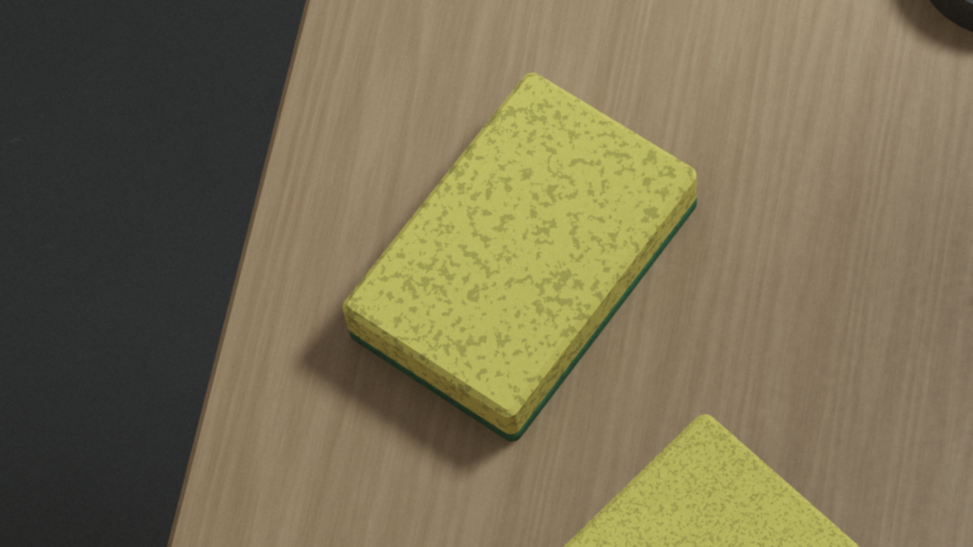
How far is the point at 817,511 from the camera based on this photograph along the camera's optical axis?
957 mm

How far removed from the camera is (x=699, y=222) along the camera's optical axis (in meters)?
1.045

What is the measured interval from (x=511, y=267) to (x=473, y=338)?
2.9 centimetres

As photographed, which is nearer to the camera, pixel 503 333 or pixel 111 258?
pixel 503 333

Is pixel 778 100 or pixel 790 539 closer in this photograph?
pixel 790 539

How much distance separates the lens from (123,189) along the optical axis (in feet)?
6.688

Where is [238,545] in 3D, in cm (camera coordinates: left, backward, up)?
(8.2, -100.8, -9.0)

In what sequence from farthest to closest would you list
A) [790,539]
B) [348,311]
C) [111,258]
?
[111,258], [348,311], [790,539]

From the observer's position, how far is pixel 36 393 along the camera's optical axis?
6.498 ft

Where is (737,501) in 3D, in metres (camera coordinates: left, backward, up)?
(-0.079, -0.959, -0.072)

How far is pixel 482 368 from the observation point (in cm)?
100.1

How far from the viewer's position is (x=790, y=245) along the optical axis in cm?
103.9

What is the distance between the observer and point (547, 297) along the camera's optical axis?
39.77 inches

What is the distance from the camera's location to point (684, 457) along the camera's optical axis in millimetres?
966

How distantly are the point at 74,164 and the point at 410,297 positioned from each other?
3.507ft

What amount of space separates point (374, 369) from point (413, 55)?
0.399ft
